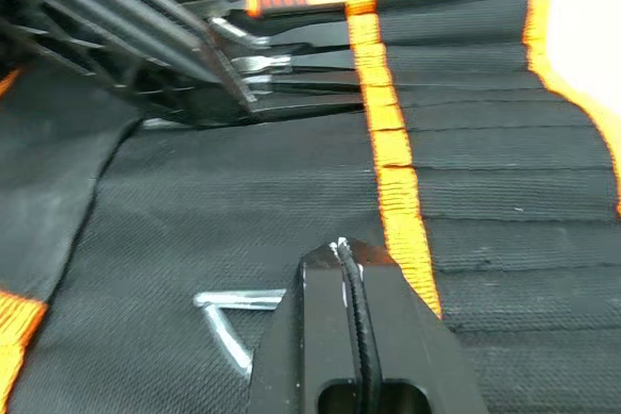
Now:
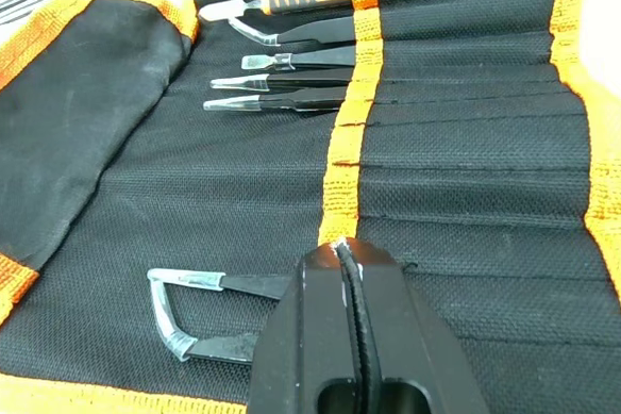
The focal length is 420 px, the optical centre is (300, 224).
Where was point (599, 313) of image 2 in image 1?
out of view
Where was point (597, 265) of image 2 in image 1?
out of view
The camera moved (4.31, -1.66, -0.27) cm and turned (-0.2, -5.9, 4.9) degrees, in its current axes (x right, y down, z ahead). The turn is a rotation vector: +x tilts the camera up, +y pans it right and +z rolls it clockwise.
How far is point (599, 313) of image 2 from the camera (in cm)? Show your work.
Match in image 1: out of view, so can't triangulate
Estimated depth ~ 9.0 cm
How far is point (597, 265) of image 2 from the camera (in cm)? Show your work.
Match in image 1: out of view, so can't triangulate
Estimated depth ~ 9.7 cm
